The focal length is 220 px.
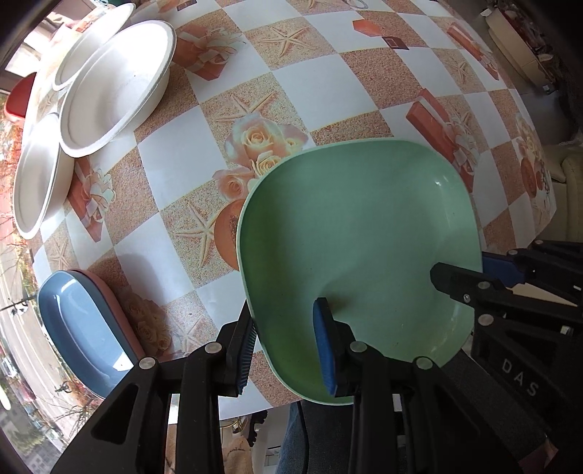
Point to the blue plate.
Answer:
(78, 328)

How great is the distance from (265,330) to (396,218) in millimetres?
97

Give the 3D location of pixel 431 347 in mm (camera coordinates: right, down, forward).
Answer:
(100, 68, 119)

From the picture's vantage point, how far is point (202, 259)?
129mm

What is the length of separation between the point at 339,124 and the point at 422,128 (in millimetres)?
63

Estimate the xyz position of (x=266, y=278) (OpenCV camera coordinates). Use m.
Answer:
(-0.010, 0.015, 0.115)

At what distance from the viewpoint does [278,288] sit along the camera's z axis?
119 millimetres

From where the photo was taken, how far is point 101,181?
12.2 cm

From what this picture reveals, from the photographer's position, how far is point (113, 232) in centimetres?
12.7

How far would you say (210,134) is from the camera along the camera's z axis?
120mm

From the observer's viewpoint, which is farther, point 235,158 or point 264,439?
point 264,439

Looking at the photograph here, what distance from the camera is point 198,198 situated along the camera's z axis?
12.5 centimetres

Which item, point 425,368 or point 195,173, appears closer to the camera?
point 425,368

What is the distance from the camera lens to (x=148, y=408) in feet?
0.143

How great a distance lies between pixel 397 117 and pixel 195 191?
140 millimetres

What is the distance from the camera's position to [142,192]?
0.124 m

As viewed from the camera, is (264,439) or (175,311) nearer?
(175,311)

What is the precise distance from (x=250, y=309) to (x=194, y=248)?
2.11 inches
